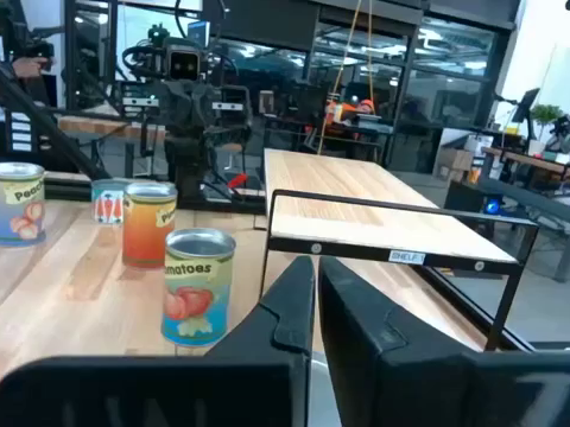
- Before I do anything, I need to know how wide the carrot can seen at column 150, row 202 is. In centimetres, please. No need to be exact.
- 6 cm or so.
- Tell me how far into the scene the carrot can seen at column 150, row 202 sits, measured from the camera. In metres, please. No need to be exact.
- Roughly 0.47 m from the viewpoint.
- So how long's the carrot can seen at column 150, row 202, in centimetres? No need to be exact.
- I make the carrot can seen at column 150, row 202 about 11 cm.
